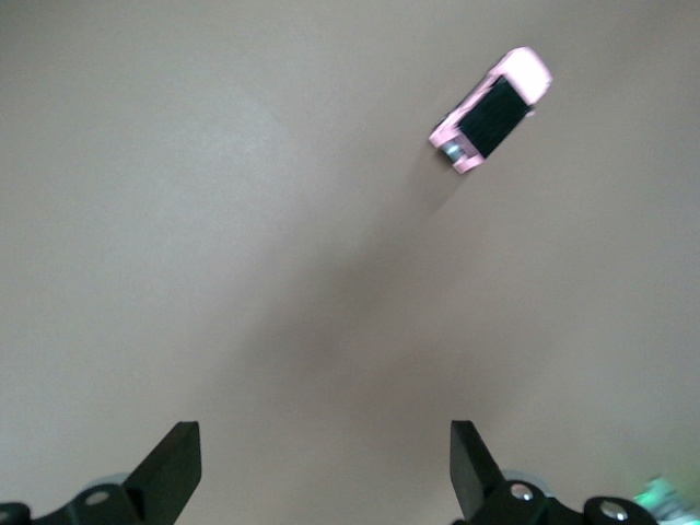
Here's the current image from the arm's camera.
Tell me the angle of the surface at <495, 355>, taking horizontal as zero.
About 0°.

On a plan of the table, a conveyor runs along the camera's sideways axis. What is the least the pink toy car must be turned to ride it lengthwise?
About 46°.

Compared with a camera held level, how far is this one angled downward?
About 79°.

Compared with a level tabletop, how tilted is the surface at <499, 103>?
About 7°.

